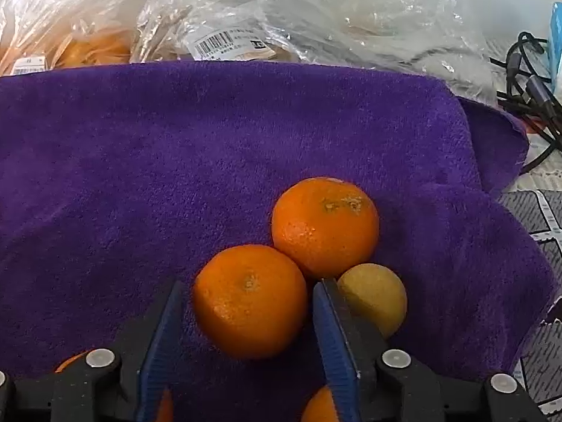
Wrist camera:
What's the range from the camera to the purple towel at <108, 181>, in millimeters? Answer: Close to 192 millimeters.
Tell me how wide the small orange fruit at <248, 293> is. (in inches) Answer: I'd estimate 1.4 inches.
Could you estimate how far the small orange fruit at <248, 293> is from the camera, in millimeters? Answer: Approximately 109 millimeters.
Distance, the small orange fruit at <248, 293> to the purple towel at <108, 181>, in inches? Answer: They're about 4.7 inches apart.
